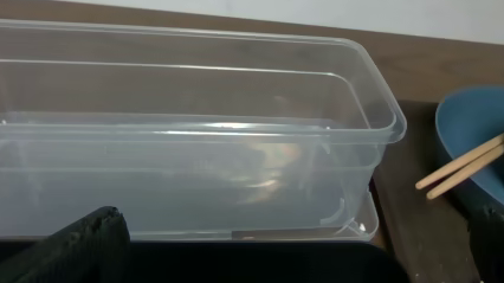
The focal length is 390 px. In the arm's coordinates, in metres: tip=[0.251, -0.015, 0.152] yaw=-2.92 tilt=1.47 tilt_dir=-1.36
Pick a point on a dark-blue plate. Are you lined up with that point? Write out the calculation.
Dark-blue plate: pixel (480, 110)
Going straight down, the gripper lands: below the image
Gap right in the image ≈ 0.215 m
Gap up in the image ≈ 0.269 m
Image right, in the arm's axes = (cos(yaw), sin(yaw)) = (cos(-2.92), sin(-2.92)) = (-0.976, -0.220)
Image up, in the arm's axes = (-sin(yaw), cos(yaw)) = (0.220, -0.976)
Move = gap right × image right + gap up × image up = 0.215 × (-0.976, -0.220) + 0.269 × (0.220, -0.976) = (-0.151, -0.310) m
Goal = tip + move = (0.251, -0.015) + (-0.151, -0.310) = (0.100, -0.325) m
Distance to move = √((-0.151)² + (-0.310)²) = 0.345 m
Lined up (within 0.02 m)? 0.345 ≥ 0.02, so no
